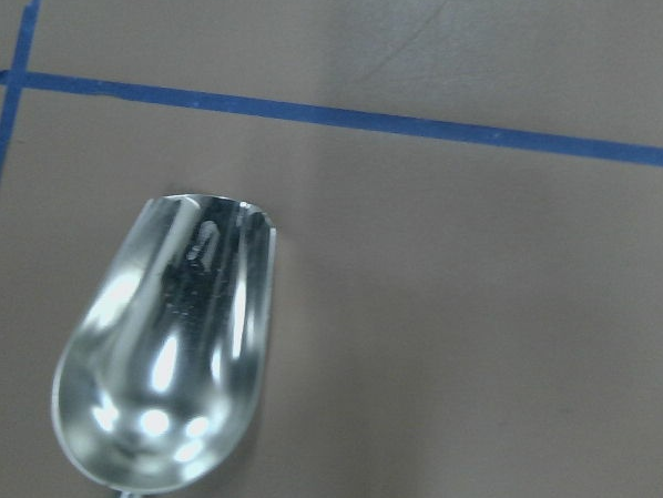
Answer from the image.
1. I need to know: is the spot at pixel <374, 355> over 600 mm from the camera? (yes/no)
No.
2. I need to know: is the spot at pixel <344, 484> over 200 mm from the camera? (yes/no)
Yes.
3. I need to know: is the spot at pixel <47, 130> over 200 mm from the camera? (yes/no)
Yes.
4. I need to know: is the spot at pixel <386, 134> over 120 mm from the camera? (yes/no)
Yes.
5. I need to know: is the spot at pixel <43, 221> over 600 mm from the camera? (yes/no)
No.
